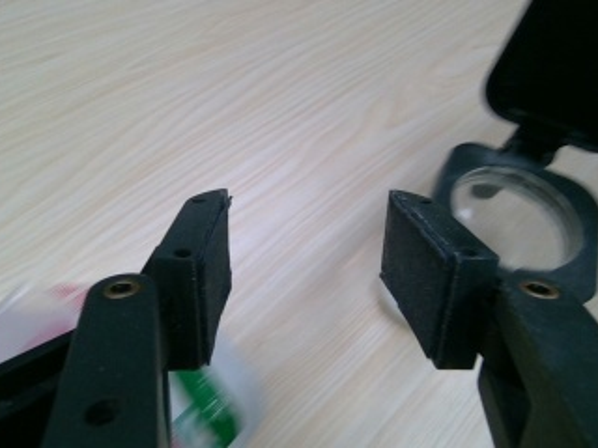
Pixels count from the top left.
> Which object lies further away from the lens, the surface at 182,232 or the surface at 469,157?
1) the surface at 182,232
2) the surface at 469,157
2) the surface at 469,157
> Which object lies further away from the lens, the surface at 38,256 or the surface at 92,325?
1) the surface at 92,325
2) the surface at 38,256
2) the surface at 38,256
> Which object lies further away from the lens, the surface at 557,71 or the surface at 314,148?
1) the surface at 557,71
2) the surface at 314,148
2) the surface at 314,148
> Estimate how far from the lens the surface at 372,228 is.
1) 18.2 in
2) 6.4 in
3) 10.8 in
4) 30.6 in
3) 10.8 in
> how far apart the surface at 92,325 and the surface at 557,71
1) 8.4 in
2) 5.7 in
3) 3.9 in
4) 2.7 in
1) 8.4 in
